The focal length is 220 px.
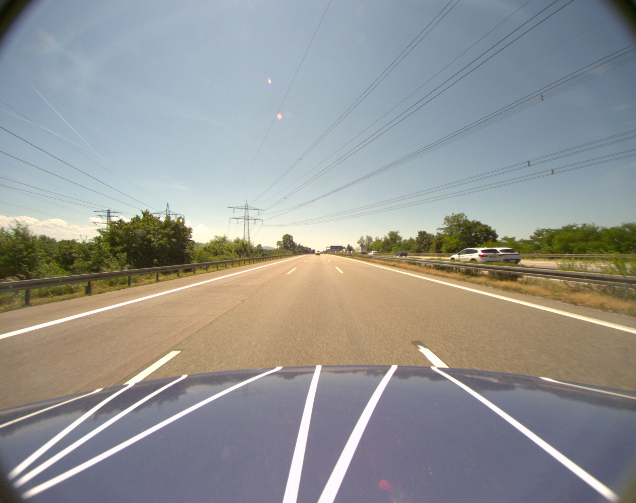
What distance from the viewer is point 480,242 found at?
47.4 metres

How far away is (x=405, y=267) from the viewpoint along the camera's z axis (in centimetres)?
1842

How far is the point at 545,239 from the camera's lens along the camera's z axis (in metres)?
30.6

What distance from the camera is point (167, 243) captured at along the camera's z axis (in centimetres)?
1879

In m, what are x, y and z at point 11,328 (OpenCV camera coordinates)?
(-7.29, 1.77, 5.29)

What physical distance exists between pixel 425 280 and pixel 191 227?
81.1ft

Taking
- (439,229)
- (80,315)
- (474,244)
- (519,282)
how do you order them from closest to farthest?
(80,315), (519,282), (474,244), (439,229)

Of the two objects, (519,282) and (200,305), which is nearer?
(200,305)

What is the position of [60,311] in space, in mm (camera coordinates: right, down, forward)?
(-8051, 1772, 6963)

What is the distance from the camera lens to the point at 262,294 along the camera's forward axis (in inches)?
348

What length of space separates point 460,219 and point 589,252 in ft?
89.8

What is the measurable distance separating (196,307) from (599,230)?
37.7m

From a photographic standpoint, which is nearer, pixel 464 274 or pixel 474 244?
pixel 464 274

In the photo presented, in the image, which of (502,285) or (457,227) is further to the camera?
(457,227)

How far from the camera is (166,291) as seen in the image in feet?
33.0

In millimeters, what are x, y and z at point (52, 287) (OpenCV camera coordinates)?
(-9545, 1208, 7982)

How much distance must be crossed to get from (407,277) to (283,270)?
10.8 m

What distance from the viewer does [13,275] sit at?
1003 centimetres

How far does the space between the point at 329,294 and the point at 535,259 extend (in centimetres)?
1413

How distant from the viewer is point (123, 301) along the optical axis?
8174mm

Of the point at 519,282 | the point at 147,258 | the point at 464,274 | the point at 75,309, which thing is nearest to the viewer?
the point at 75,309

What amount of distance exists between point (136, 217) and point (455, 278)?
2541cm

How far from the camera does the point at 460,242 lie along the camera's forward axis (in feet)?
158
